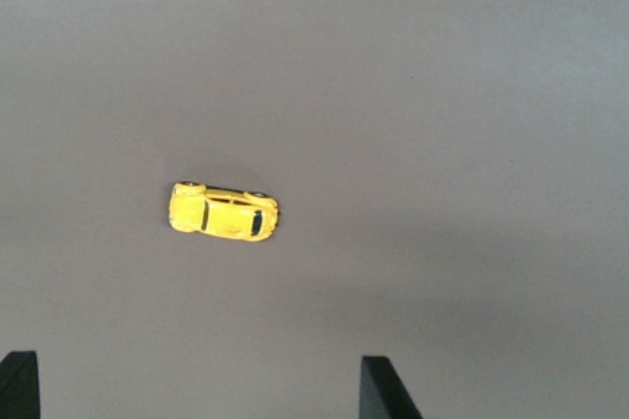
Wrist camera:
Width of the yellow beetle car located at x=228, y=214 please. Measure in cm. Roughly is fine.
5cm
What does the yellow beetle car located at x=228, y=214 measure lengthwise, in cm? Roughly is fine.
10cm
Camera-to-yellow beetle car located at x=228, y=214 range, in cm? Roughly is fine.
52cm
